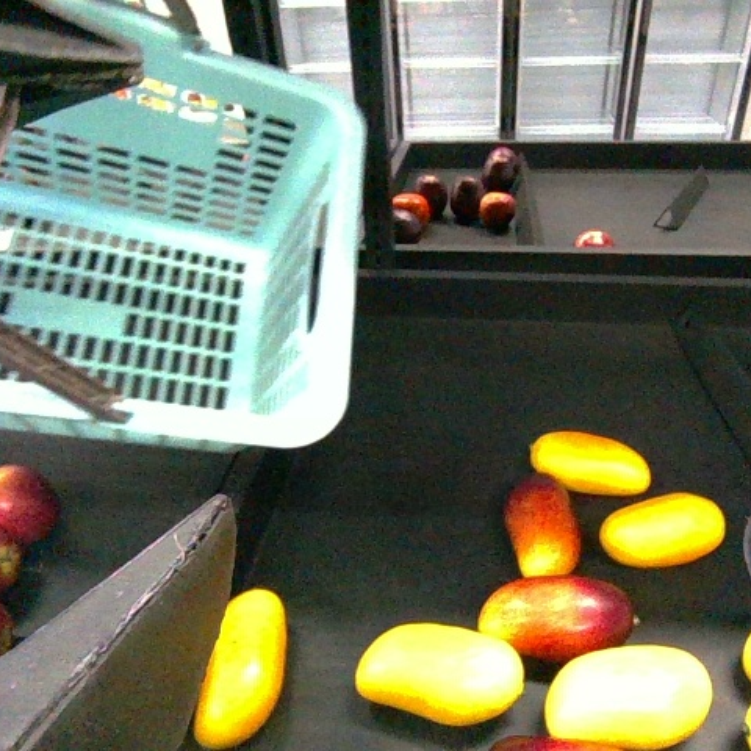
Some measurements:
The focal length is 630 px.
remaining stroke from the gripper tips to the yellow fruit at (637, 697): 18.7 cm
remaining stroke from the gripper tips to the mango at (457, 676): 20.4 cm
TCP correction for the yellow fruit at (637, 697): 12.9 cm to the right and 33.3 cm down
